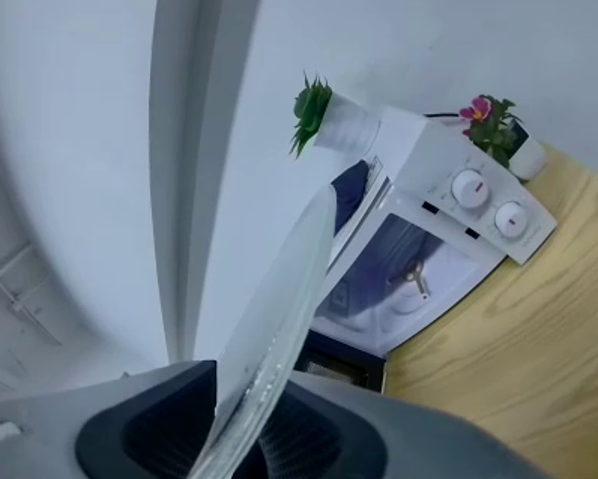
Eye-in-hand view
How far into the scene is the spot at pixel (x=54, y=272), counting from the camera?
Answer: 123.9 centimeters
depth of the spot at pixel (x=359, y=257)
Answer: 67.8 centimeters
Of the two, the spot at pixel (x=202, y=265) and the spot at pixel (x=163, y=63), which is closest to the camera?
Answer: the spot at pixel (x=163, y=63)
